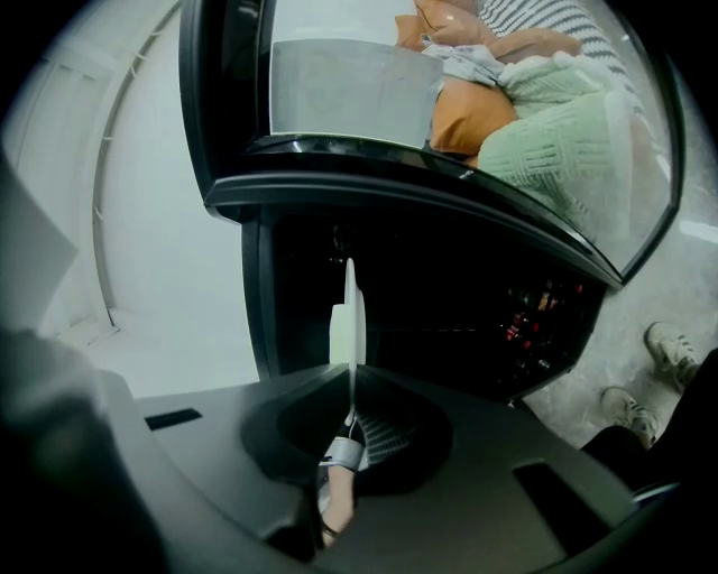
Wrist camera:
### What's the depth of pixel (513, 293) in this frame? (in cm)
46 cm

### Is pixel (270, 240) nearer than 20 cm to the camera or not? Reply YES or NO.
YES

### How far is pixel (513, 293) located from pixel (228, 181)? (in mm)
727 mm

